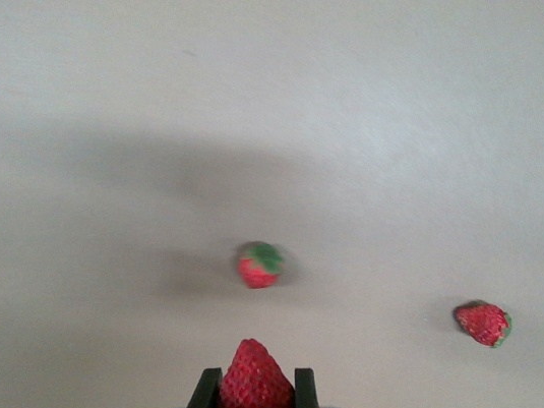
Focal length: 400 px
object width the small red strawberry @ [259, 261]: 3.3 centimeters
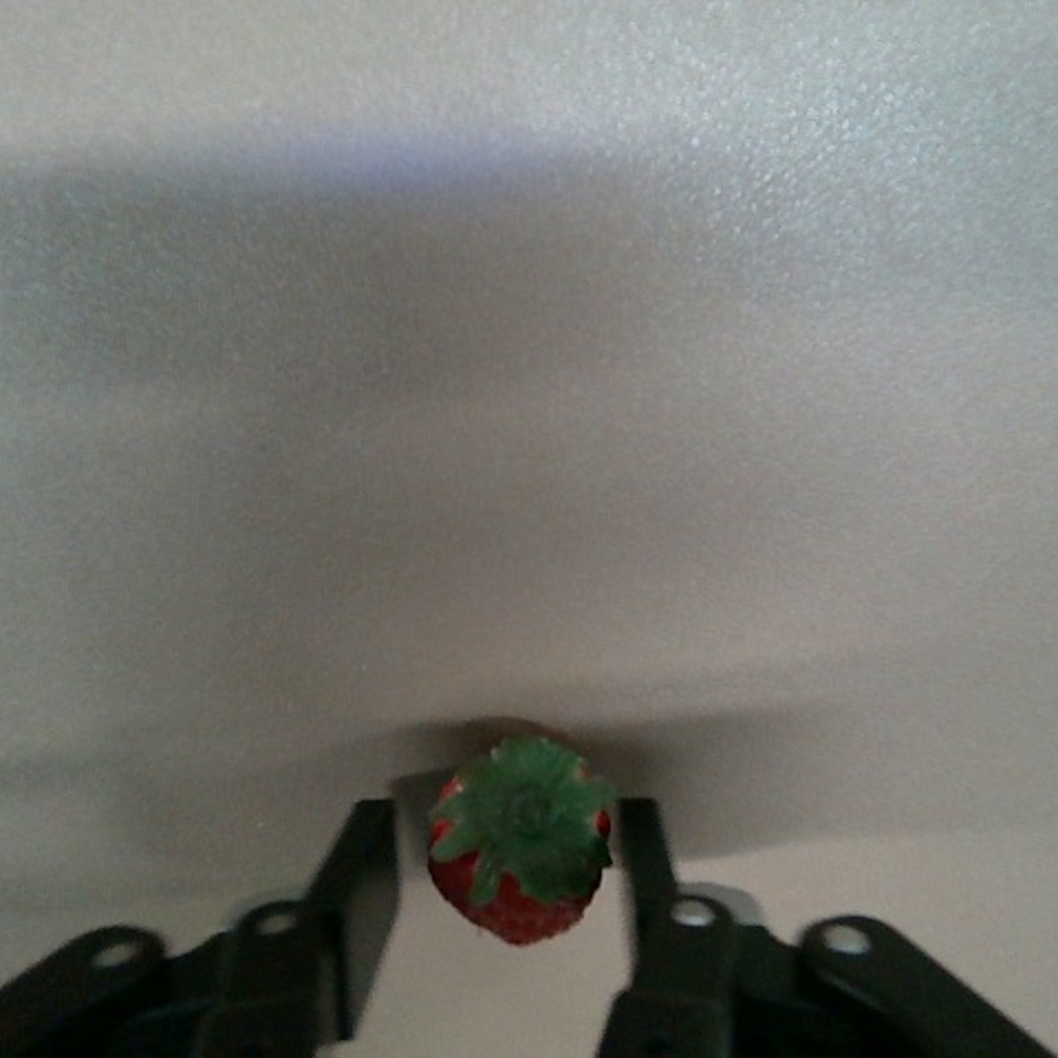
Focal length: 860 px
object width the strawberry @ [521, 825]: 2.9 centimeters
